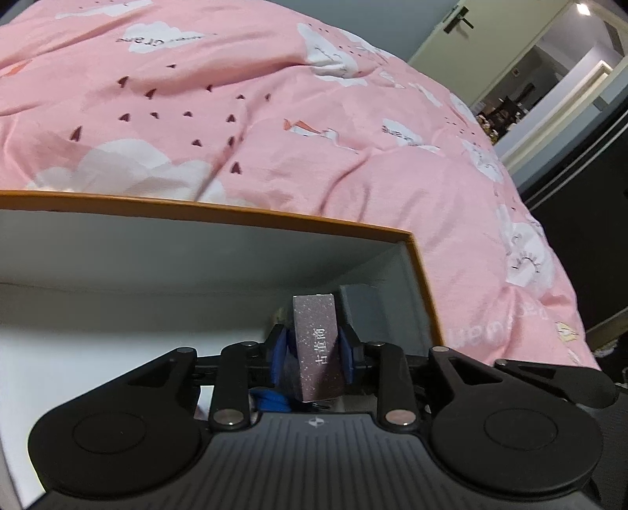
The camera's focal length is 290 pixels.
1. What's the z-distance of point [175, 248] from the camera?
14.2 cm.
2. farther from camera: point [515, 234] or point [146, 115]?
Point [515, 234].
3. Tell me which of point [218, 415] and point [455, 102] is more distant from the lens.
Point [455, 102].
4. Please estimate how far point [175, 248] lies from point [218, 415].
10.6 cm.
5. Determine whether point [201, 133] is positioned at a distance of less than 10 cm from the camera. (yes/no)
No.
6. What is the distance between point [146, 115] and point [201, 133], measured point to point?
6.3 cm.
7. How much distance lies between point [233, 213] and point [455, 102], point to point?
133.6 cm.
